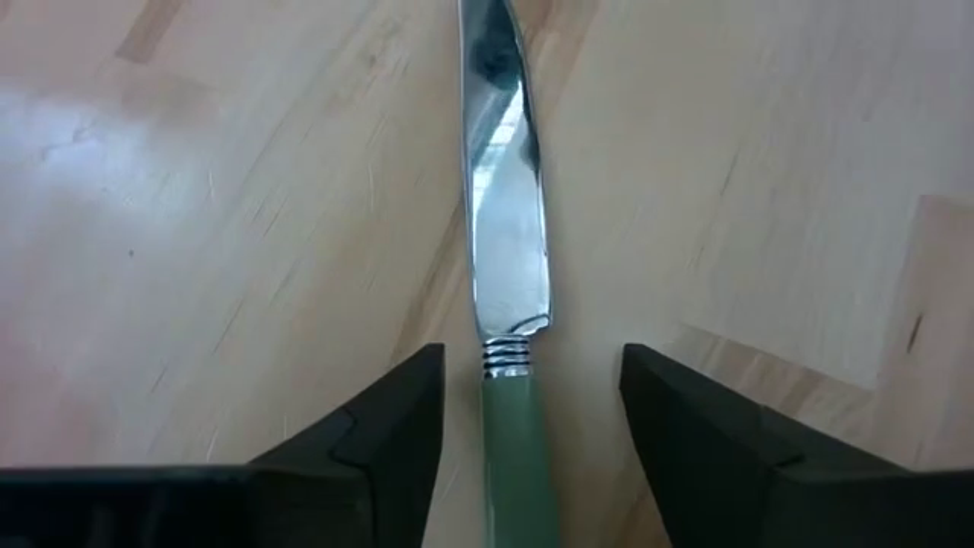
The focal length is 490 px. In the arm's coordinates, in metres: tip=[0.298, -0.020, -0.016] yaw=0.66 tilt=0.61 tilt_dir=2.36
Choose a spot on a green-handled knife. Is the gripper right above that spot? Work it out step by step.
Green-handled knife: pixel (510, 366)
Where the gripper would land: (536, 364)
Error right in the image ≈ -0.005 m
Error up in the image ≈ -0.001 m
Image right, in the arm's axes = (cos(yaw), sin(yaw)) = (cos(0.66), sin(0.66)) = (0.790, 0.613)
Image up, in the arm's axes = (-sin(yaw), cos(yaw)) = (-0.613, 0.790)
Move = error right × image right + error up × image up = -0.005 × (0.790, 0.613) + (-0.001) × (-0.613, 0.790) = (-0.003, -0.004) m
New position = tip + move = (0.298, -0.020) + (-0.003, -0.004) = (0.295, -0.024) m
Length of the move = √((-0.003)² + (-0.004)²) = 0.005 m
Lined up (within 0.02 m)? 0.005 < 0.02, so yes
